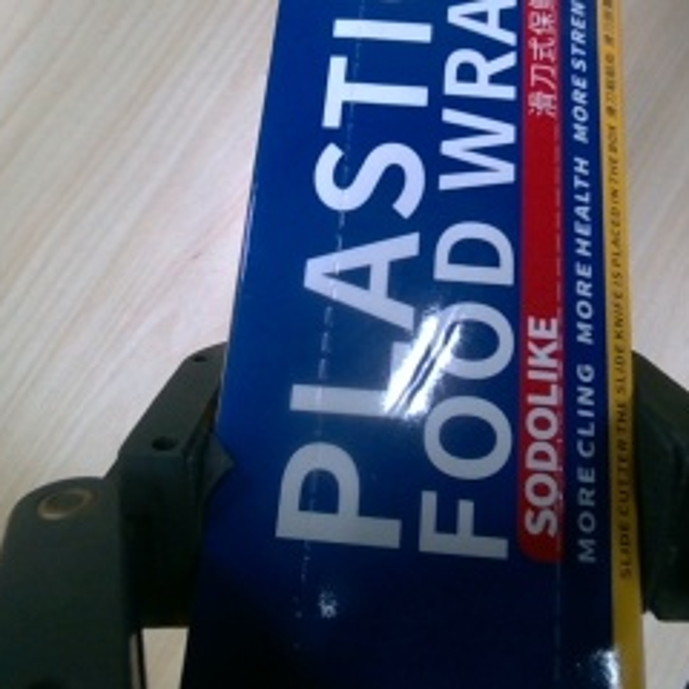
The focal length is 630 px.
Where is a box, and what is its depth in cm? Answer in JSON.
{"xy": [420, 564], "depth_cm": 7.6}
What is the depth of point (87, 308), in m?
0.244
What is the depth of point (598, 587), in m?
0.075
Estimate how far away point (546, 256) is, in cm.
8.6
